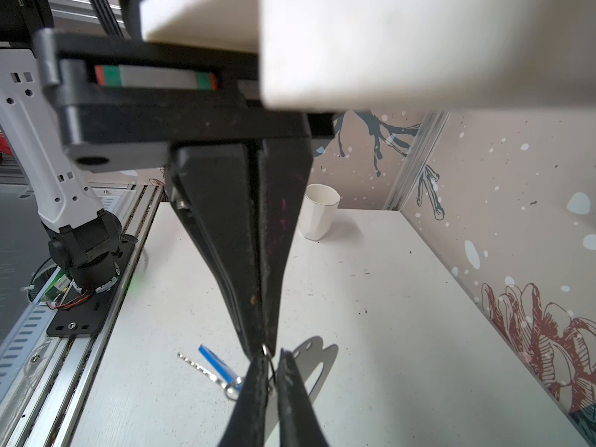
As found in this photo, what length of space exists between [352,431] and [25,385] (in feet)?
1.439

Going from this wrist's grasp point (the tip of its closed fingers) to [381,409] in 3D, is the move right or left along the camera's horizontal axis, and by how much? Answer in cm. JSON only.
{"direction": "right", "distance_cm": 12.9}

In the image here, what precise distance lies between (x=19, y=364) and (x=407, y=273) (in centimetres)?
70.5

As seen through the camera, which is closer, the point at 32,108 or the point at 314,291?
the point at 32,108

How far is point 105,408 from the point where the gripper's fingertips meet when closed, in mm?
362

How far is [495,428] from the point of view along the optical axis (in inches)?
15.82

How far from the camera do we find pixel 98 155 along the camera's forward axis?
0.199ft

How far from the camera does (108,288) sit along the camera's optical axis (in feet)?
1.339

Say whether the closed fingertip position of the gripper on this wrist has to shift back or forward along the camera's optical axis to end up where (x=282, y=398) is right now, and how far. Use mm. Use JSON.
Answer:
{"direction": "back", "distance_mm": 23}

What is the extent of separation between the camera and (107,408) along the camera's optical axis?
30.3cm

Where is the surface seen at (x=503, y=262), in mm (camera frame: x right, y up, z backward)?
(428, -77, -575)

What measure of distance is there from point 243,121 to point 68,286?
0.518 metres

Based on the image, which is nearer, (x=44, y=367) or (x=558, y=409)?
(x=44, y=367)

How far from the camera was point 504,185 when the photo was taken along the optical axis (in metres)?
0.577

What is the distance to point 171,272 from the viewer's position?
0.476m

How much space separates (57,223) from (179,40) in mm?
369

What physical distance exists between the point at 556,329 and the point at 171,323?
66.9cm

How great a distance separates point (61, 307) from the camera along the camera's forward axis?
0.368 m

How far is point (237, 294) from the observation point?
8.5cm

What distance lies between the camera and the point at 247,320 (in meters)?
0.089

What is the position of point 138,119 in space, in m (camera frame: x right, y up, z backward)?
(-0.041, 0.025, -0.060)

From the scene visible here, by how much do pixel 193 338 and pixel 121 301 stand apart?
149 mm

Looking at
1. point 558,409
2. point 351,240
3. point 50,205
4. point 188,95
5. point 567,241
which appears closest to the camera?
point 188,95

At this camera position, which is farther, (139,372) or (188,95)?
(139,372)

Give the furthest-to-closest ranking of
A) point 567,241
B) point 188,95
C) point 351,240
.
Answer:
point 351,240 → point 567,241 → point 188,95

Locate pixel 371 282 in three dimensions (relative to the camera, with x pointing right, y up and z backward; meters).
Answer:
(0.158, -0.119, -0.569)

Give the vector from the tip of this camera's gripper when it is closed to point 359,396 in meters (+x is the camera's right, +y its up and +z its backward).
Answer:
(0.100, -0.192, -0.294)
